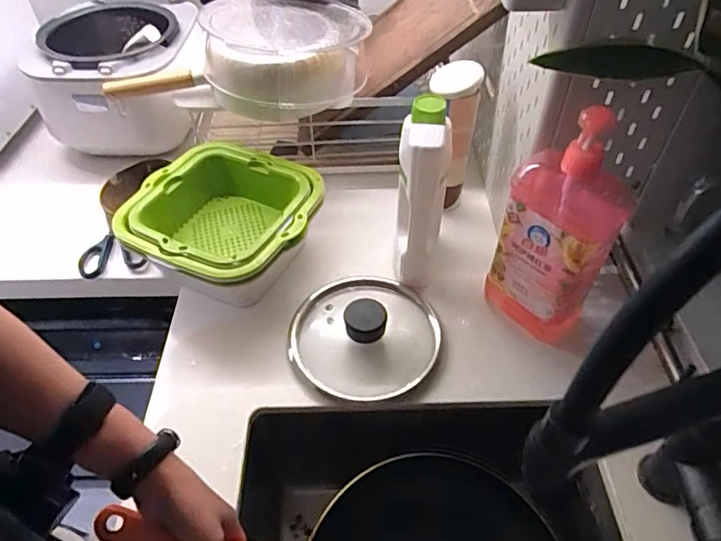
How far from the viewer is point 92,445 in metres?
0.404

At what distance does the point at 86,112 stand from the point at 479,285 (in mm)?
684

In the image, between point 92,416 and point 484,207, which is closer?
point 92,416

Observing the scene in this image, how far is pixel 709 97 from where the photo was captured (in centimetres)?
56.6

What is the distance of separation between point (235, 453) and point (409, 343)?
241 mm

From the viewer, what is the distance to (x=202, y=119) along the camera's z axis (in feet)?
2.703

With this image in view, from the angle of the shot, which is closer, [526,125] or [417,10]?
[526,125]

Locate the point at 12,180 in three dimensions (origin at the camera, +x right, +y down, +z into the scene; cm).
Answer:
(-60.4, -15.7, 90.5)

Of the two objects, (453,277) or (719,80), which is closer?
(719,80)

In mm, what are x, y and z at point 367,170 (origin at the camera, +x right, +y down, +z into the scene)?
(12, -172, 897)

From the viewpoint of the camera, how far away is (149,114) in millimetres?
819

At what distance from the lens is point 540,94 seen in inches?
23.39

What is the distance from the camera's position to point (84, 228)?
2.987ft

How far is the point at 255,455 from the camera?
29.80 inches

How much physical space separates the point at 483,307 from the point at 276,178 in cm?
34.4

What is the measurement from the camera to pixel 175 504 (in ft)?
1.367

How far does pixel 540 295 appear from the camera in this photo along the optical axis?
0.601 meters

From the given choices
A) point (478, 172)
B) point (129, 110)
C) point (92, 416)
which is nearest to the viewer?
point (92, 416)

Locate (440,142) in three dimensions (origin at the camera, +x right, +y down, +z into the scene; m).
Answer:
(0.085, -0.136, 0.552)

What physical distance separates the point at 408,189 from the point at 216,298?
0.999 ft

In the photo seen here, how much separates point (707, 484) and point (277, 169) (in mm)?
611

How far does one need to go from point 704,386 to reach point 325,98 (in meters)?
0.555

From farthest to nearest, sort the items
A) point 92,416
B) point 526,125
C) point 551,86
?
1. point 526,125
2. point 551,86
3. point 92,416
